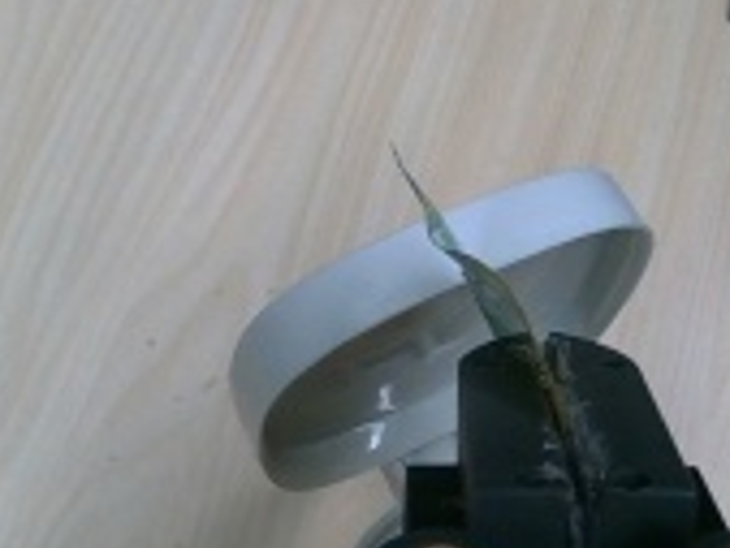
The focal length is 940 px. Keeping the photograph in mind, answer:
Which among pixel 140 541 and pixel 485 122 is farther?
pixel 485 122

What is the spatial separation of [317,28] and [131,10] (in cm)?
6.9

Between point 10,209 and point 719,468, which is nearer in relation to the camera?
point 719,468

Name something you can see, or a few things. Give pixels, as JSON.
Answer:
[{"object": "white bowl", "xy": [451, 343]}]

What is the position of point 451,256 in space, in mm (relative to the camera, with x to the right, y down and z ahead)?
(12, -2, 122)

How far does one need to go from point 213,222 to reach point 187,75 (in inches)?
2.40

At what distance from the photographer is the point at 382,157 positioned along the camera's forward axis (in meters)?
0.348

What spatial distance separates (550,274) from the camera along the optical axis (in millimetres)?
137

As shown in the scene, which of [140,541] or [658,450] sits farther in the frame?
[140,541]

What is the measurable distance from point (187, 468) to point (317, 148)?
0.406 feet

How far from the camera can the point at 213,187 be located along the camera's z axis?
33.9 centimetres

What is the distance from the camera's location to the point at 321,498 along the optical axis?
0.968 ft

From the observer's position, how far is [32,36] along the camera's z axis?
0.362 meters

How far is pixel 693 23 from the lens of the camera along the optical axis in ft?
1.253

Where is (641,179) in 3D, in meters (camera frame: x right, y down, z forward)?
(0.105, -0.036, 0.351)

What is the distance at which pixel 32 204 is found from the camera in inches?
13.12

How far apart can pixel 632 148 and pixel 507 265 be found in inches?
10.12

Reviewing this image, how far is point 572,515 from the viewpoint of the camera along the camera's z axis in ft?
0.263
